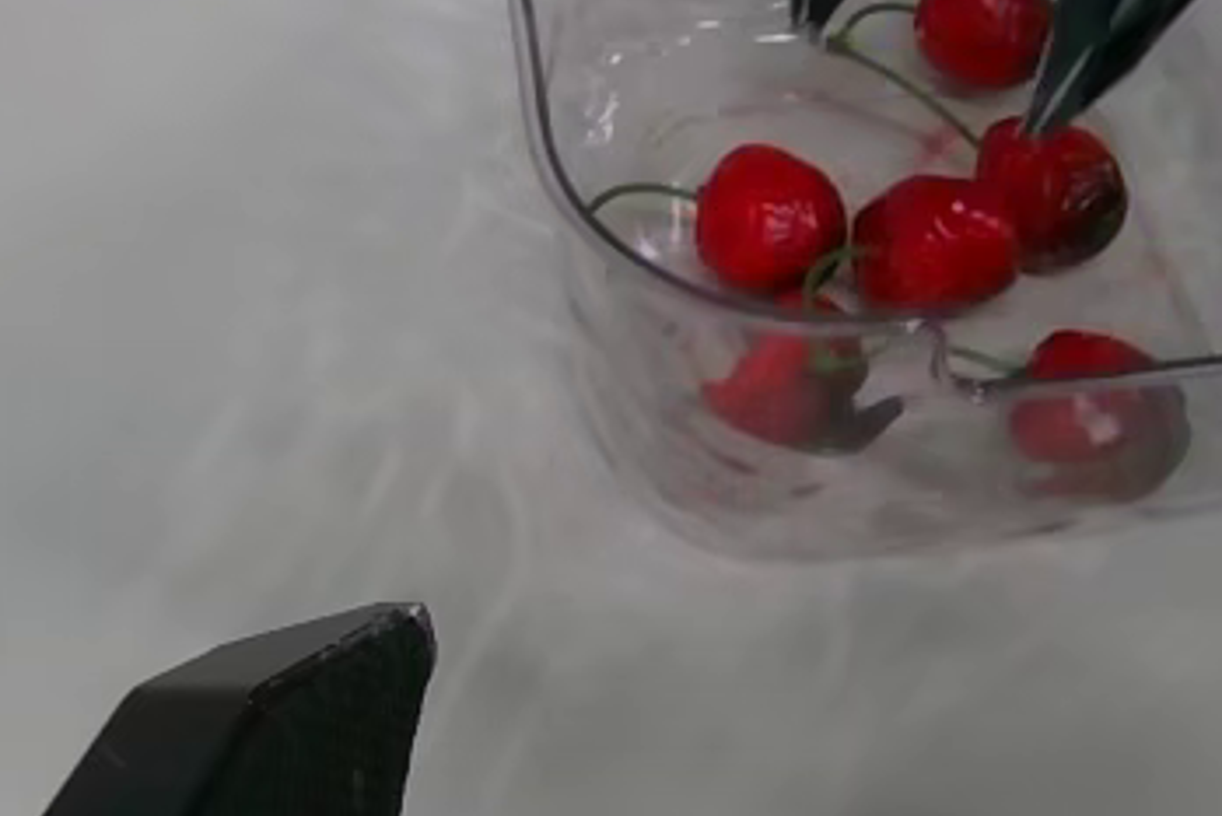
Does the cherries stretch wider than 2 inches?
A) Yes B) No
B
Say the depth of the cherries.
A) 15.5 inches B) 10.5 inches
B
